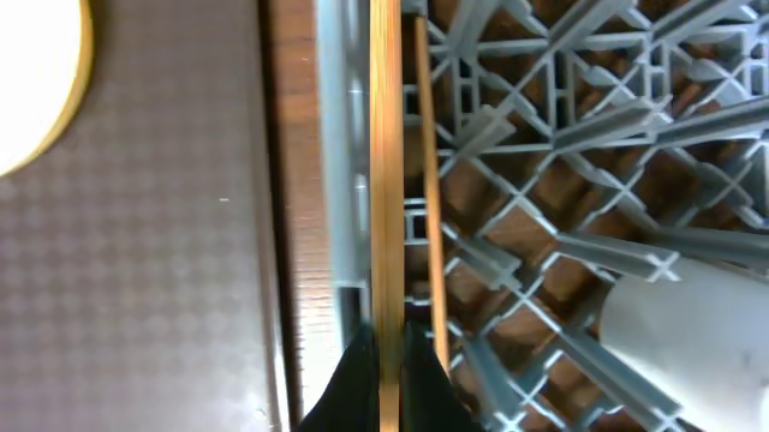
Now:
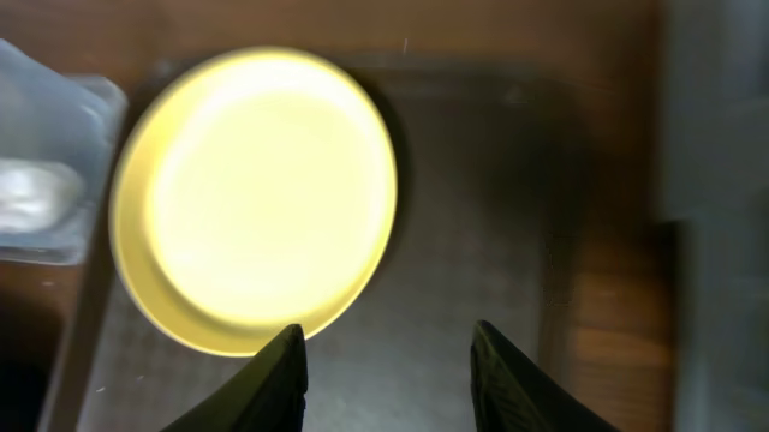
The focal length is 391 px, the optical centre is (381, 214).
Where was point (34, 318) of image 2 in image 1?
out of view
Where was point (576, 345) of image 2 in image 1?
[286, 115]
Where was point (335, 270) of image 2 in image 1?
[56, 96]
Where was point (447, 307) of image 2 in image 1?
[172, 109]
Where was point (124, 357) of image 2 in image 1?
out of view
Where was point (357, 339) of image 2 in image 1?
[97, 158]
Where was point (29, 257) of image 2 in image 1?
out of view
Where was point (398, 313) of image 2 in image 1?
[129, 126]
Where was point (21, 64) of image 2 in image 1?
out of view
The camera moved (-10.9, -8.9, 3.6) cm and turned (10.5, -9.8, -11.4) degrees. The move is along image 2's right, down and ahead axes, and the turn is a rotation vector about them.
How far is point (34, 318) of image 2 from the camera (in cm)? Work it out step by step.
In image 1: out of view, so can't triangulate
Depth ≈ 27.5 cm
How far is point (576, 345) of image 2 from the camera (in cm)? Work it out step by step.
In image 1: (286, 115)
Lens distortion: small
Without the rotation = (286, 115) rotated by (-10.5, 9.8, 11.4) degrees = (369, 180)
Shift in x = 369 − 576 = -207 px
Pixels from centre = 369 − 381 = -12 px
Depth = (focal length × move right − pixels from centre × move ahead) / shift = (391 × (-10.9) − (-12) × 3.6) / (-207) = (-4261.9 − (-43.2)) / (-207) = -4218.7 / (-207) = 20.4 cm
